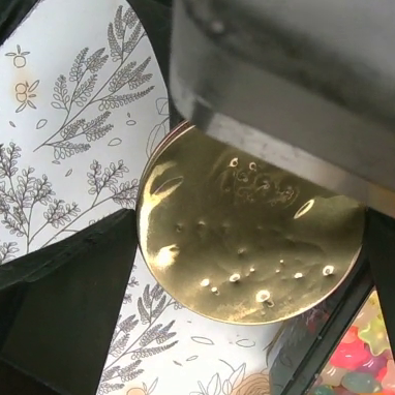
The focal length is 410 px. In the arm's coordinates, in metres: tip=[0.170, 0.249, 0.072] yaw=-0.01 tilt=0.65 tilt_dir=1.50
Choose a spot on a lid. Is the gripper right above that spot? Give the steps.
Lid: pixel (244, 234)
Where the gripper would land: (251, 218)
Error right in the image ~ -0.003 m
Error up in the image ~ -0.004 m
Image right, in the arm's axes = (cos(yaw), sin(yaw)) = (cos(-0.01), sin(-0.01)) = (1.000, -0.010)
Image up, in the arm's axes = (-sin(yaw), cos(yaw)) = (0.010, 1.000)
Move = error right * image right + error up * image up = -0.003 * (1.000, -0.010) + (-0.004) * (0.010, 1.000) = (-0.003, -0.004) m
New position = tip + move = (0.170, 0.249) + (-0.003, -0.004) = (0.167, 0.245) m
Length of the move = sqrt((-0.003)**2 + (-0.004)**2) = 0.005 m
Lined up (within 0.02 m)? 0.005 < 0.02, so yes
